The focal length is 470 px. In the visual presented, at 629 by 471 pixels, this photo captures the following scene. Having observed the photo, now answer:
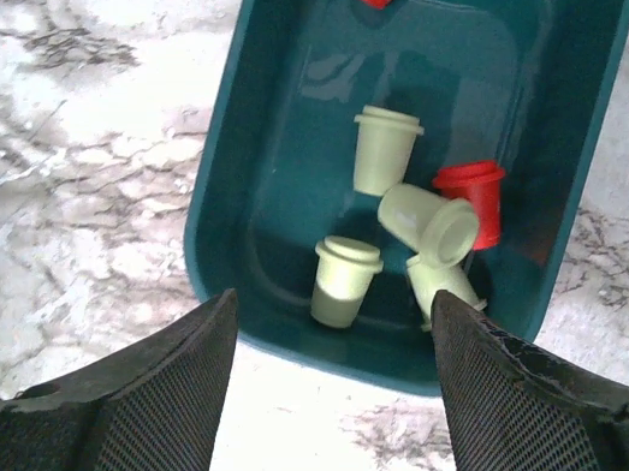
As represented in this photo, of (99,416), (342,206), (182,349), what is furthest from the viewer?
(342,206)

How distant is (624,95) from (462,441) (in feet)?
0.788

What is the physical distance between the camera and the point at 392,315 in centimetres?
26.7

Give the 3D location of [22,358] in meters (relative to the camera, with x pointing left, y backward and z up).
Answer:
(0.177, -0.292, -0.075)

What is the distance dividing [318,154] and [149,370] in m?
0.200

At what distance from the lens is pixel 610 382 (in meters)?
0.077

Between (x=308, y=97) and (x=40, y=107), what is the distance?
160 mm

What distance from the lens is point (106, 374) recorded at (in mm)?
84

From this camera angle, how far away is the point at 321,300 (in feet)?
0.814

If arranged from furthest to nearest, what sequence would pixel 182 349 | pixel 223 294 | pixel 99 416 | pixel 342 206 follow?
pixel 342 206, pixel 223 294, pixel 182 349, pixel 99 416

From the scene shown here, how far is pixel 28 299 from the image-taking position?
11.46 inches

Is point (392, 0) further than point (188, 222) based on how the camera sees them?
Yes

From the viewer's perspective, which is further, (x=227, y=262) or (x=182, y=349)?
(x=227, y=262)

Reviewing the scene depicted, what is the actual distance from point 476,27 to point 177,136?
7.16 inches

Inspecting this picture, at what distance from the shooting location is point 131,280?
285 millimetres

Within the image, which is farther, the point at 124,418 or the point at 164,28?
the point at 164,28

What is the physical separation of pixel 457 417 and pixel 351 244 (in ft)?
0.455

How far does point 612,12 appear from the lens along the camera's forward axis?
0.202 m

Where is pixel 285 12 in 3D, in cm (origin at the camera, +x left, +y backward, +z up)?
(1.5, -24.7, 11.5)

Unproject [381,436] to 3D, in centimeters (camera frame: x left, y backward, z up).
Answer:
(-4.0, -27.3, -11.9)

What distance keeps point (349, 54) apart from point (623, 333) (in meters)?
0.225

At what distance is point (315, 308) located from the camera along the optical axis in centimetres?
25.2

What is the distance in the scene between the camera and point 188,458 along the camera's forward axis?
102 mm
